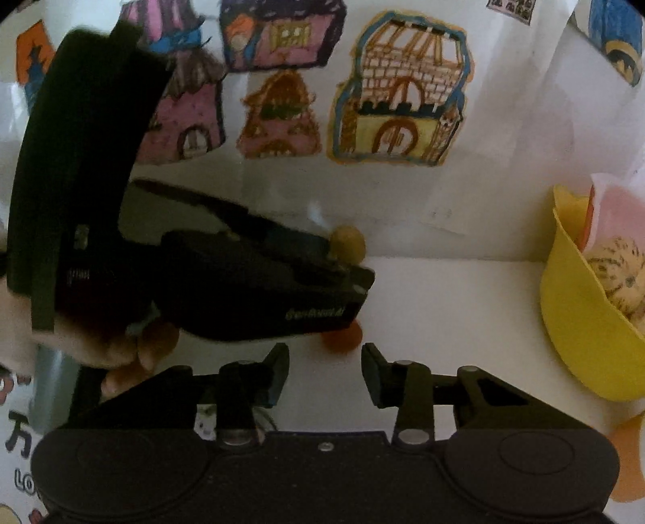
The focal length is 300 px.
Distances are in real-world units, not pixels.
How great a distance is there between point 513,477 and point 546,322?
22.5cm

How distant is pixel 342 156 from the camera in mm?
174

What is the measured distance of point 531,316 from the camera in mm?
225

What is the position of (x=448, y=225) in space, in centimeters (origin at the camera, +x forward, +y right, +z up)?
(23.3, 10.2, 4.4)

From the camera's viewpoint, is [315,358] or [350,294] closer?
[350,294]

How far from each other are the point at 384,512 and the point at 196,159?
0.19m

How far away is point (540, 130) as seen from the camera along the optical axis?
168 millimetres

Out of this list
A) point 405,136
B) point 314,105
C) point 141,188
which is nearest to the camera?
point 141,188

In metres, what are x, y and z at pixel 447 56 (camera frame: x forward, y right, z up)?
(0.129, 0.070, 0.128)

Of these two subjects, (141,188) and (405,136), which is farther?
(405,136)

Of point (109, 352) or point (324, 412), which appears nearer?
point (109, 352)

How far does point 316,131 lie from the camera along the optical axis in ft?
0.52

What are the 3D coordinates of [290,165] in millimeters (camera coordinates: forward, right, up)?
(174, -22, 69)

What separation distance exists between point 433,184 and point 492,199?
63 millimetres

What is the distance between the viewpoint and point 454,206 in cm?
21.8

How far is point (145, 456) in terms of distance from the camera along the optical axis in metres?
0.04

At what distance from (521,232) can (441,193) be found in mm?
113

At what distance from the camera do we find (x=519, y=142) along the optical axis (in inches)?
6.90

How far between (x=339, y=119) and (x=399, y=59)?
51 millimetres

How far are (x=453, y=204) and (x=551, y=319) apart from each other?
12.6 cm

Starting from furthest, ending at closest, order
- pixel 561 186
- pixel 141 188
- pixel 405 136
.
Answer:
pixel 561 186, pixel 405 136, pixel 141 188

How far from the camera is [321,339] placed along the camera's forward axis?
19.1cm

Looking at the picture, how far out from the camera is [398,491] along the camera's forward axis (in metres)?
0.04
